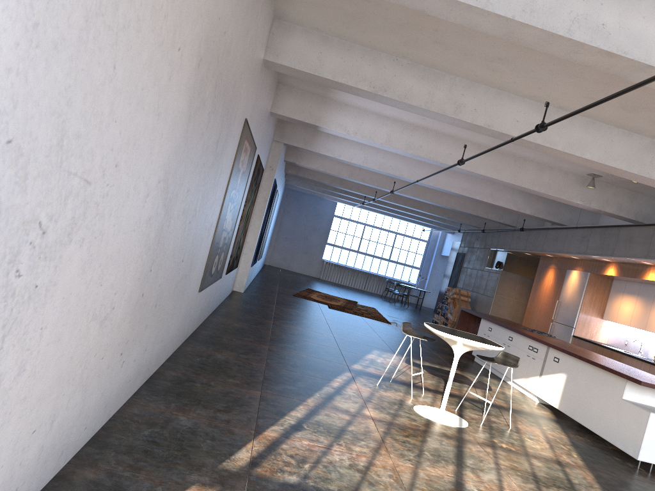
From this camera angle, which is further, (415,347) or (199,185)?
(415,347)

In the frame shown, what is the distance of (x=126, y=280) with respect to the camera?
3252mm

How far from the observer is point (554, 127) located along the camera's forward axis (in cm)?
724

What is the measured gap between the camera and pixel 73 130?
6.54ft

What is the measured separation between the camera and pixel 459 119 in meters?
7.09

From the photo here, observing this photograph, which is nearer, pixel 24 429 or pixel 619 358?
pixel 24 429

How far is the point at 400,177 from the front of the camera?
12977mm

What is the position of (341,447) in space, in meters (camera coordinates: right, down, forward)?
(-0.08, 1.49, 4.44)

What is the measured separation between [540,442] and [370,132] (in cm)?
583

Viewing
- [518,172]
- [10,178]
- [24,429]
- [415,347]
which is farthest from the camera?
[415,347]

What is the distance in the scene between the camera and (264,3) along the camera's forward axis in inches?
223

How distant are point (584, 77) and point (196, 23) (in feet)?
14.6

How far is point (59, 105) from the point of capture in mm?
1829

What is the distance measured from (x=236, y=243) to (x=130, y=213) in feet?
23.3

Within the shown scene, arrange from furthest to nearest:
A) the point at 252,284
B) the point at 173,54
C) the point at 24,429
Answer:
the point at 252,284, the point at 173,54, the point at 24,429

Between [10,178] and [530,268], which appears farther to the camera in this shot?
[530,268]

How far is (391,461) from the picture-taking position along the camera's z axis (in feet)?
14.5

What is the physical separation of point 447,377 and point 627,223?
246 inches

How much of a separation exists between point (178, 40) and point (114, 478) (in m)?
2.35

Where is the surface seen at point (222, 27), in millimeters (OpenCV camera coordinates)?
(-911, -1624, 3984)

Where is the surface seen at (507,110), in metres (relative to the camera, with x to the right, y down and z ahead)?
(1.97, -1.87, 7.16)

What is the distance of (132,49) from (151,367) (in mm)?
3181

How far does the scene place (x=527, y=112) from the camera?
718 cm
